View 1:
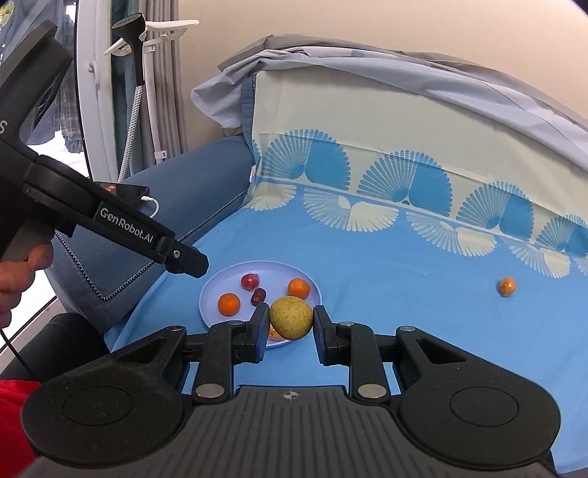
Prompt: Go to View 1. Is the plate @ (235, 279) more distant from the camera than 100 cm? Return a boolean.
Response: false

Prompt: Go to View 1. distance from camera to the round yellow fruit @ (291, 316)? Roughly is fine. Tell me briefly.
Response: Somewhere near 13 cm.

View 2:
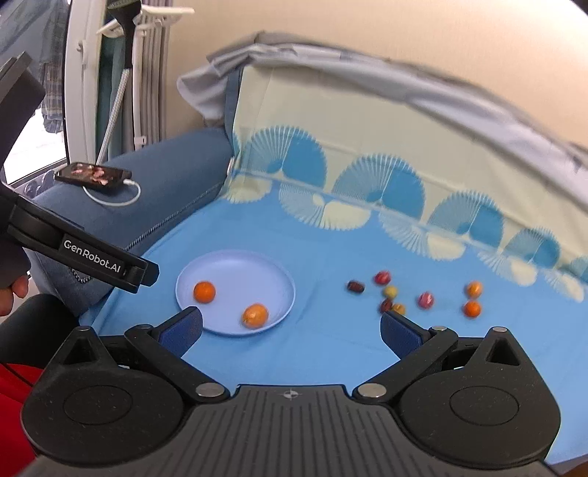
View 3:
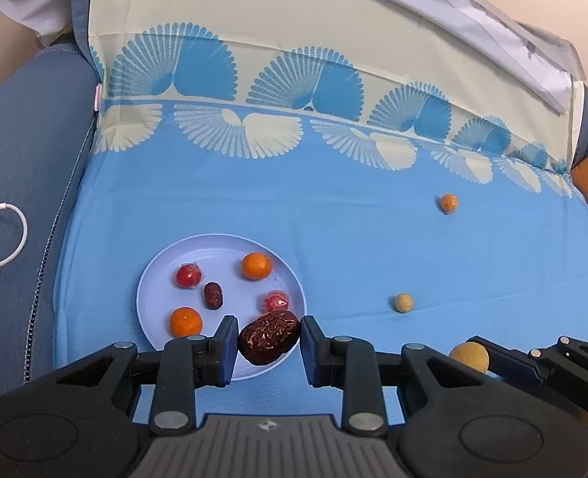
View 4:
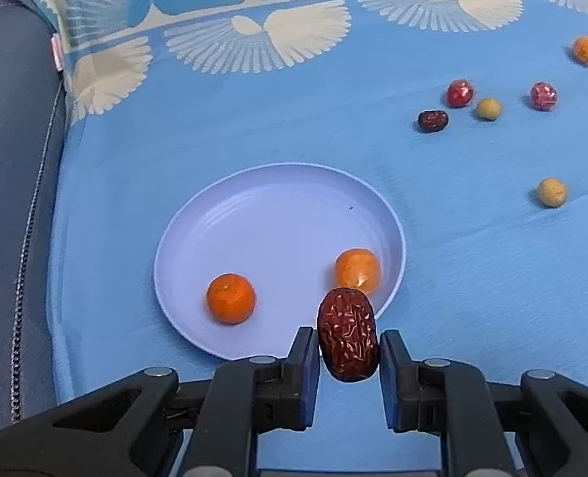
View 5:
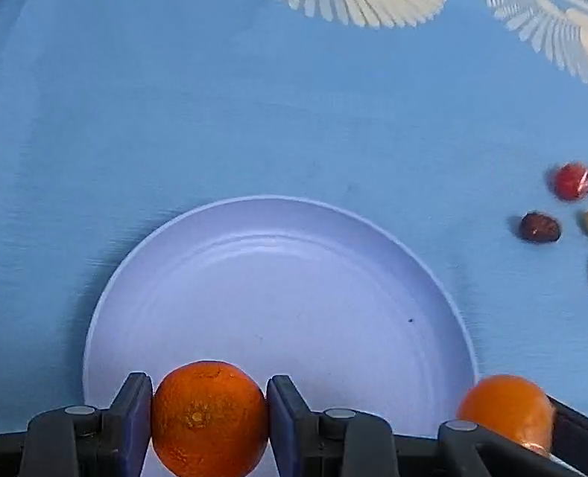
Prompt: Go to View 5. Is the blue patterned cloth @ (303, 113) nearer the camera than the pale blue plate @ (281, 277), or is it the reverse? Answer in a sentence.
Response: Pretty sure it's the pale blue plate.

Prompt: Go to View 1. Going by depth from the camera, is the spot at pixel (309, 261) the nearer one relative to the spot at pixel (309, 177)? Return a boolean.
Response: true

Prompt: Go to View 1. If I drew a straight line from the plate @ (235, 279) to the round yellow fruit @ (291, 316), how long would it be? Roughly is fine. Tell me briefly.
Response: Around 38 cm, point to point.

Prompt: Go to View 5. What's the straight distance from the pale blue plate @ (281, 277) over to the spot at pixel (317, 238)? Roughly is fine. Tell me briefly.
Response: About 3 cm apart.

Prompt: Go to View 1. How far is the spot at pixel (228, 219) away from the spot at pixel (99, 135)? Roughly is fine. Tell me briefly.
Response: Approximately 84 cm.

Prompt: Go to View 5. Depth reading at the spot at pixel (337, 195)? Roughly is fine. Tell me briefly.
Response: Somewhere near 35 cm.

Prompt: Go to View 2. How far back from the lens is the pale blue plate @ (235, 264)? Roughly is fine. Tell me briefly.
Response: Somewhere near 51 cm.

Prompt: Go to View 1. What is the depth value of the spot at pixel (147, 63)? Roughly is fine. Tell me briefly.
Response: Around 67 cm.

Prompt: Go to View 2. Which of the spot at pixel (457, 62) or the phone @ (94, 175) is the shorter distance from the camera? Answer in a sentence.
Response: That would be the phone @ (94, 175).

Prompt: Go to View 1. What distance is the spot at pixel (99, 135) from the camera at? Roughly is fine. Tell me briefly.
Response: Close to 92 cm.

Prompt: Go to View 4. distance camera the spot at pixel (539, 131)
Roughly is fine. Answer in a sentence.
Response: It's about 46 cm away.

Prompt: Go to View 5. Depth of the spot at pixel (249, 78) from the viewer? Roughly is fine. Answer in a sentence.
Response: It's roughly 39 cm from the lens.

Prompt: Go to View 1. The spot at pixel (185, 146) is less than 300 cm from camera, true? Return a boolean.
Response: true

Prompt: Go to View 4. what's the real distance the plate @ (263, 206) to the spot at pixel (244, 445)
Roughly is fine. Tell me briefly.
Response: About 36 cm apart.

